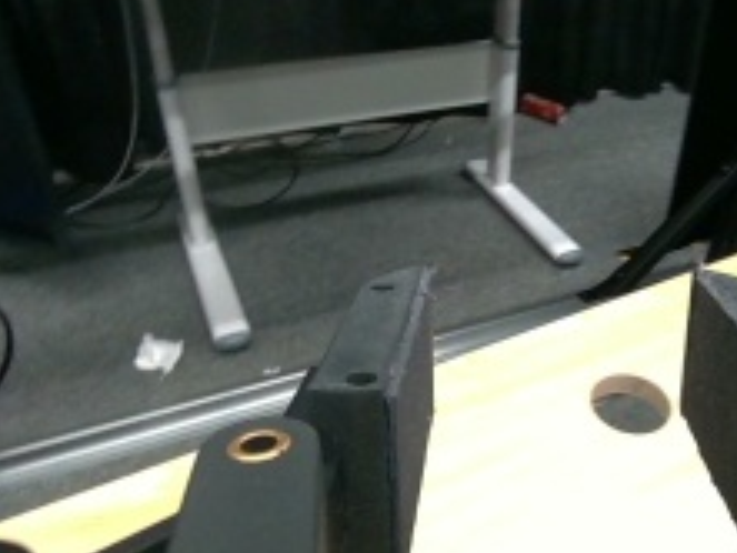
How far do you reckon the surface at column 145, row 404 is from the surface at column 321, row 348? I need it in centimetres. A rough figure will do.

Just about 32 cm.

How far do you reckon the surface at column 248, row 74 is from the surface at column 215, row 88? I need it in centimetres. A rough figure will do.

Just about 7 cm.

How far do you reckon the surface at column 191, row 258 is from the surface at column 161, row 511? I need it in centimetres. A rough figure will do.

Just about 126 cm.

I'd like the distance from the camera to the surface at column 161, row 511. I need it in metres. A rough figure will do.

It's 0.39 m away.

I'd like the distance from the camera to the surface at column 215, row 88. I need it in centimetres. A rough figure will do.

I'd say 155 cm.

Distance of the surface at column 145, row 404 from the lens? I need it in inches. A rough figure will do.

Maybe 52 in.

